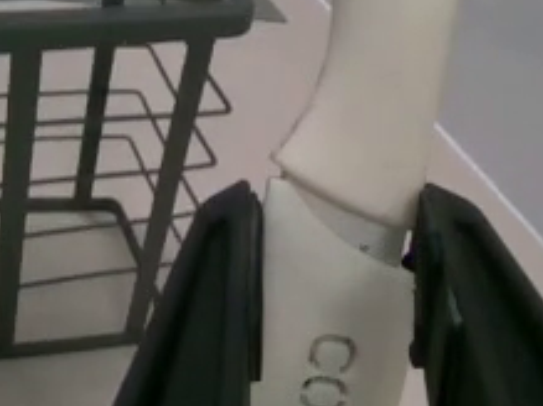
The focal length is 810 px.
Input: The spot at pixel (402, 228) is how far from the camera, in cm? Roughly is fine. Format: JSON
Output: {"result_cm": 12}
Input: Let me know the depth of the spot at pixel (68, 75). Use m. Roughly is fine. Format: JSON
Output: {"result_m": 0.57}
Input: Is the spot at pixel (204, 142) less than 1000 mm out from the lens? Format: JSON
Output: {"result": true}
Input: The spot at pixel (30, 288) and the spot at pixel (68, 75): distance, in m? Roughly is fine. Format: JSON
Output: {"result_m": 0.17}
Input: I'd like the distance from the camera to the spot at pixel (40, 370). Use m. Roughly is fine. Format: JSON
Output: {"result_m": 0.44}
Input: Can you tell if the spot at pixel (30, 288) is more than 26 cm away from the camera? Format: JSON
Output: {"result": true}
